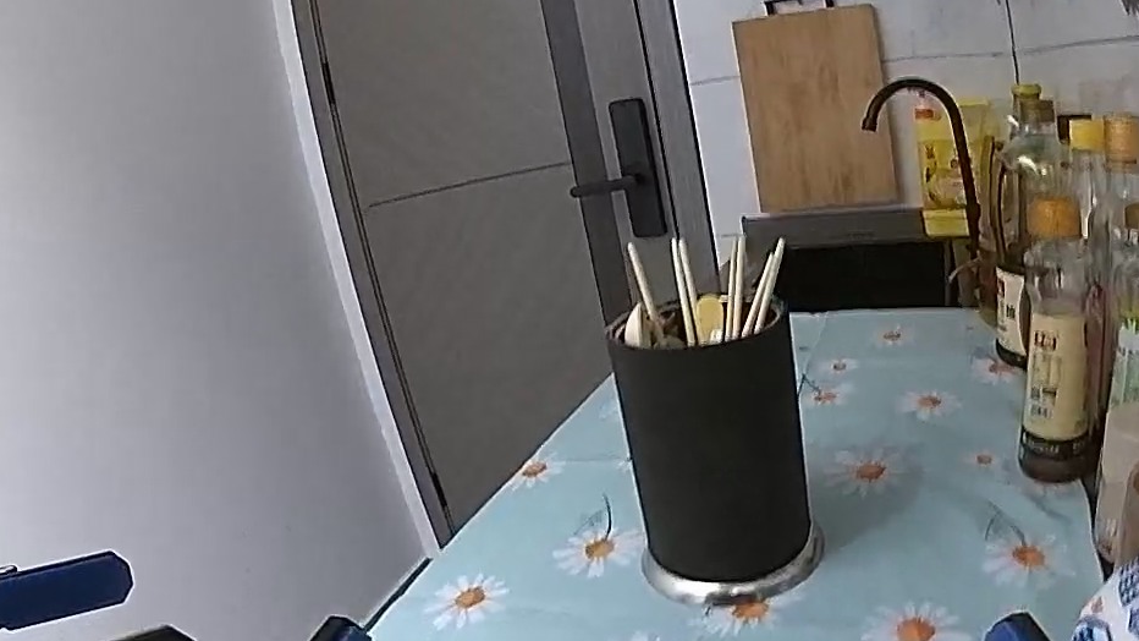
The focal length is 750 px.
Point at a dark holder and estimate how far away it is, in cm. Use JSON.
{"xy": [713, 426], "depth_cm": 40.9}
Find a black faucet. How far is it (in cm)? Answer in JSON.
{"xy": [909, 83], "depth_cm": 102.0}
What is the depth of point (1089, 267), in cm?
43.7
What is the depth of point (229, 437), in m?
1.464
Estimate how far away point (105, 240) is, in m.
1.137
